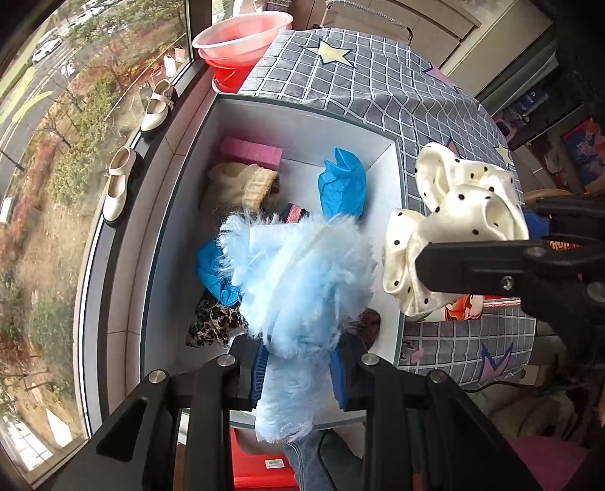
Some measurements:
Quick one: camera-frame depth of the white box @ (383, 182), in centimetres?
24.3
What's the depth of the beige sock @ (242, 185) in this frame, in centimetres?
22.0
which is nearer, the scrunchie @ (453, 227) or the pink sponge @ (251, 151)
scrunchie
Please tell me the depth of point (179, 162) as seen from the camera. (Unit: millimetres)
812
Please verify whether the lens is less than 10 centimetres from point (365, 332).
no
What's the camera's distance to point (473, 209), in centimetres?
6.1
